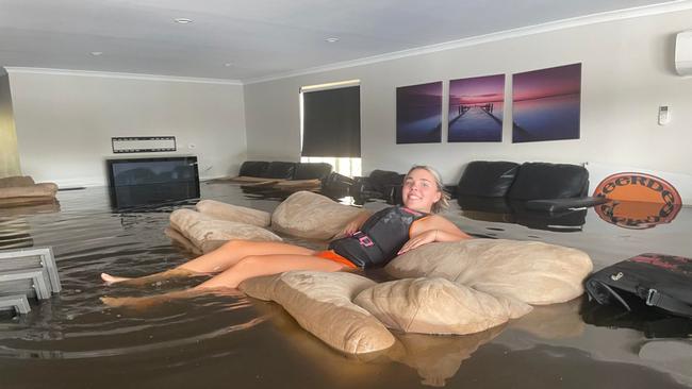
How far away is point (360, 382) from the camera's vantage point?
1805 mm

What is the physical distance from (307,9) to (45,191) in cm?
570

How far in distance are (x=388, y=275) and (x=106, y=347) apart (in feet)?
5.40

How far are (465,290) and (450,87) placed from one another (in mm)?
6139

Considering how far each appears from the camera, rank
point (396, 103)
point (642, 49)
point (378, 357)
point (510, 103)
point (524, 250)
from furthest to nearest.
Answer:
point (396, 103), point (510, 103), point (642, 49), point (524, 250), point (378, 357)

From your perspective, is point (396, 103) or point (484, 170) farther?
point (396, 103)

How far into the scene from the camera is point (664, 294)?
2.32m

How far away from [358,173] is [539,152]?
12.7 feet

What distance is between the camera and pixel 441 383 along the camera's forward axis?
1801 millimetres

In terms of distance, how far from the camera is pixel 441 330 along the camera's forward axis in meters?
2.18

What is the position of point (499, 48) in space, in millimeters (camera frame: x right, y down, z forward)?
(2320, -2207, 7238)

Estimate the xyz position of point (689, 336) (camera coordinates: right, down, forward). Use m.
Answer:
(1.53, 0.63, 2.14)

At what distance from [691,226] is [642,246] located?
3.67ft

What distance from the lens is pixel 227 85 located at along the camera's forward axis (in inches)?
491

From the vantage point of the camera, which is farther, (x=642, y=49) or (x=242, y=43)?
(x=242, y=43)

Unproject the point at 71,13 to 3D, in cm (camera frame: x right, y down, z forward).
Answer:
(-314, -208, 549)

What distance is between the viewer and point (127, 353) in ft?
6.82

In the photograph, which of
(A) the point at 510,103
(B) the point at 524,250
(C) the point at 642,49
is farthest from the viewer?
(A) the point at 510,103

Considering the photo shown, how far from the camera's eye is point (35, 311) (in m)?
2.61

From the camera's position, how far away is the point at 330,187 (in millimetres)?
8445

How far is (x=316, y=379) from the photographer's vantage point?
5.98 feet

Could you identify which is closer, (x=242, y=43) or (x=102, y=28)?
(x=102, y=28)

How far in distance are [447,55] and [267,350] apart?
6.83m
